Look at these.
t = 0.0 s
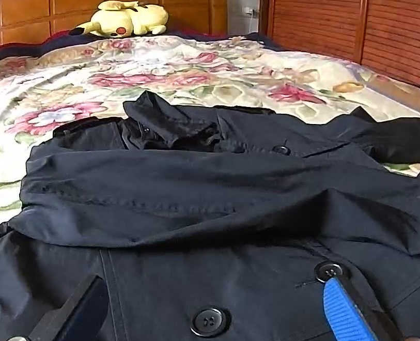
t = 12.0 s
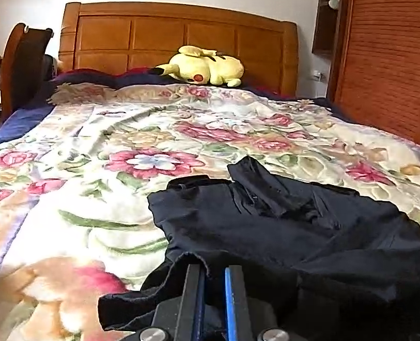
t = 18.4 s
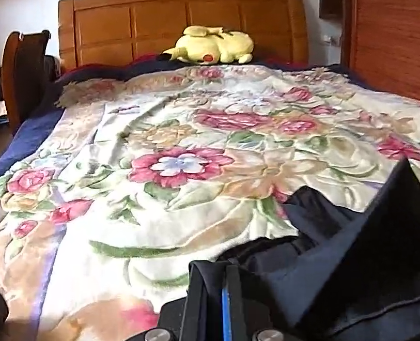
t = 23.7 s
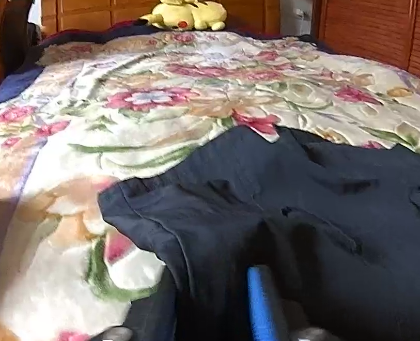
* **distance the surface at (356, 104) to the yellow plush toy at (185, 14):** 1136 mm
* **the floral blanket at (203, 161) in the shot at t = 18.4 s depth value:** 634 mm
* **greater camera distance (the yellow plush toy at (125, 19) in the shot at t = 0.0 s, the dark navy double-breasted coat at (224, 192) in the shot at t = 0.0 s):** The yellow plush toy
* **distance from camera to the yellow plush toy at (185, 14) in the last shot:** 1507 mm
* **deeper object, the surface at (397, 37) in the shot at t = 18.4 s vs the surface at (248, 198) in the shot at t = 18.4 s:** The surface at (397, 37) in the shot at t = 18.4 s
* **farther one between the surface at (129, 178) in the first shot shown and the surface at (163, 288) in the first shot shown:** The surface at (129, 178) in the first shot shown
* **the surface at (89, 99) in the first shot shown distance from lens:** 676 mm
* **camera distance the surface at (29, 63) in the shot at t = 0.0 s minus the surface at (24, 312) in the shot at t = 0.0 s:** 991 mm
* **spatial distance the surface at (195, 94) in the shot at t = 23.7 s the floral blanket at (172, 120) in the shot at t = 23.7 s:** 169 mm
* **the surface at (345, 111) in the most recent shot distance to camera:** 654 mm
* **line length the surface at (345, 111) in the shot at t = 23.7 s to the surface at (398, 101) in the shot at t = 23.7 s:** 259 mm
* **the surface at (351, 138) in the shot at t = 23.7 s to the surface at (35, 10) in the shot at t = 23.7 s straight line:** 1795 mm
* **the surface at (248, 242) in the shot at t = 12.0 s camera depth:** 366 mm
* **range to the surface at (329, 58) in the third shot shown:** 1972 mm
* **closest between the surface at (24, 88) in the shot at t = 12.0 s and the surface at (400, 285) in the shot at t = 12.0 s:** The surface at (400, 285) in the shot at t = 12.0 s
